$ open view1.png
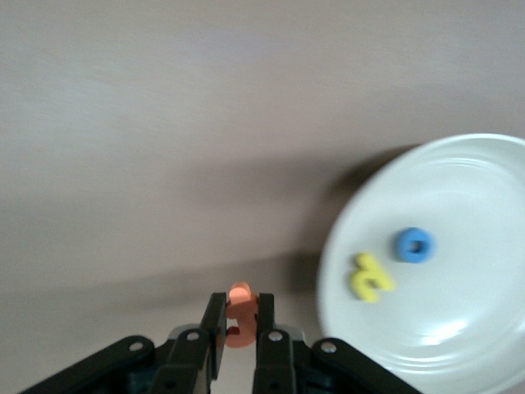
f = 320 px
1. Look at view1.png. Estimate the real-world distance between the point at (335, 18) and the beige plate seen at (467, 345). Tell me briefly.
They're about 10.4 inches apart.
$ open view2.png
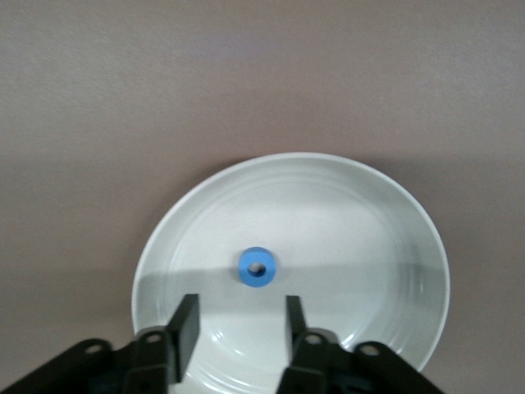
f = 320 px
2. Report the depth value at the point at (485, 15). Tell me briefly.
Its depth is about 7.5 inches.
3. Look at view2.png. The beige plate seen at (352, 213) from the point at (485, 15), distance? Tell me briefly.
Close to 5.6 inches.
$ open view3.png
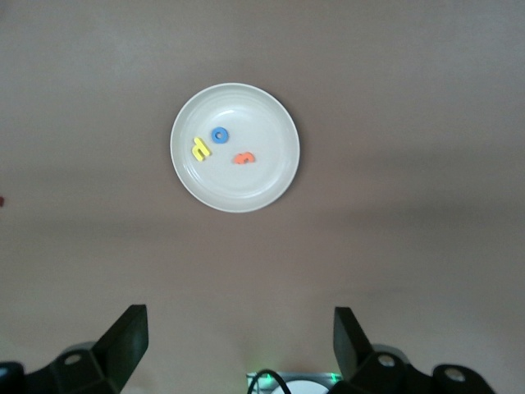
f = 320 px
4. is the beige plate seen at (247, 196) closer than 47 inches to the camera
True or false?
True
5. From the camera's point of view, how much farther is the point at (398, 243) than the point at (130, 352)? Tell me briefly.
My estimate is 16.4 inches.
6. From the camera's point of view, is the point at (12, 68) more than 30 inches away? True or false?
False
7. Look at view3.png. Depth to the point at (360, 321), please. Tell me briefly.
Looks like 23.7 inches.
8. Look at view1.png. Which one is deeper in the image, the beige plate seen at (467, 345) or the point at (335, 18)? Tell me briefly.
That would be the beige plate seen at (467, 345).
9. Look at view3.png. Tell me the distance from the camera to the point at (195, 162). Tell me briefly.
Somewhere near 20.2 inches.
